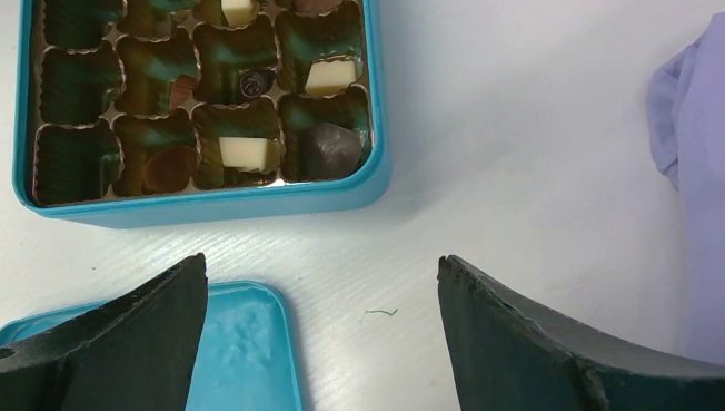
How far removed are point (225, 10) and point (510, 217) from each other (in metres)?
0.18

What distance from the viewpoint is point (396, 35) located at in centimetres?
27.3

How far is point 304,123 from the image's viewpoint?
240 millimetres

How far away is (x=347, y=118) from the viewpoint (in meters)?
0.24

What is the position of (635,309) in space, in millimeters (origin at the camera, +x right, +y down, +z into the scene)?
(129, 49, 237)

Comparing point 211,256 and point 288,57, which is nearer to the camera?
point 288,57

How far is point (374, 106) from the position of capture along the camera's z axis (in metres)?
0.21

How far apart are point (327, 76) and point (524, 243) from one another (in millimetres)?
130

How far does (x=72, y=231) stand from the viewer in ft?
0.91

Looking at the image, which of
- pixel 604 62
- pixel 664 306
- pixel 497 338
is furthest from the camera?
pixel 604 62

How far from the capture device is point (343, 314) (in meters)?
0.25

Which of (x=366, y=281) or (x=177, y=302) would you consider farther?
(x=366, y=281)

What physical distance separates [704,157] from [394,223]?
0.13 meters

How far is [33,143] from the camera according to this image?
0.758 feet

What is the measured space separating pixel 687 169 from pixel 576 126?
76 mm

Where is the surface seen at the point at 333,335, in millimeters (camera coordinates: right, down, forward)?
(-16, 68, 251)

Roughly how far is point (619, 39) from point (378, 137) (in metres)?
0.15

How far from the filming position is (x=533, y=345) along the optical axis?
0.276 ft

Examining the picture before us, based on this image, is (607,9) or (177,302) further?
(607,9)

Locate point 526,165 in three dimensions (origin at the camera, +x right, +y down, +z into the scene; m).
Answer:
(0.083, -0.020, 0.253)

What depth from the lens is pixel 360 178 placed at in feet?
0.67

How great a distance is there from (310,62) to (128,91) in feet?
0.32

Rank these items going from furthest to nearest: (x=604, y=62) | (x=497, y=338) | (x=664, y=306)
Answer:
(x=604, y=62) → (x=664, y=306) → (x=497, y=338)
